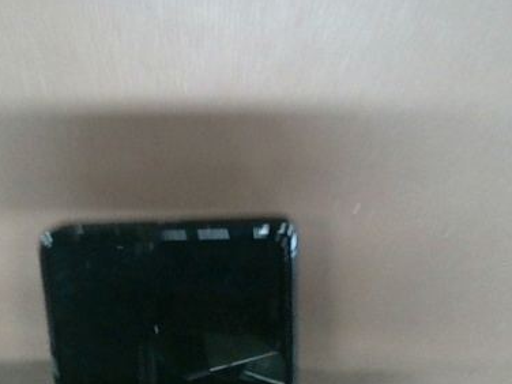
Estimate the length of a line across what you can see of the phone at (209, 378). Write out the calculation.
Real span ~ 6.9 cm
Edges: (55, 378), (296, 378)
Span in pixels = 296 - 55 = 241 px
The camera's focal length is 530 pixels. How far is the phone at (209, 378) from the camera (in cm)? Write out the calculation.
Depth = focal length * real span / span in pixels = 530 * 6.9 / 241 = 15.2 cm
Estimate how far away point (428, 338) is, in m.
0.153
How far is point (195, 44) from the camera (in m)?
0.137
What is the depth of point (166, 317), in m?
0.143
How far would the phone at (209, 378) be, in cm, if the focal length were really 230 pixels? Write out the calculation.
Depth = focal length * real span / span in pixels = 230 * 6.9 / 241 = 6.6 cm
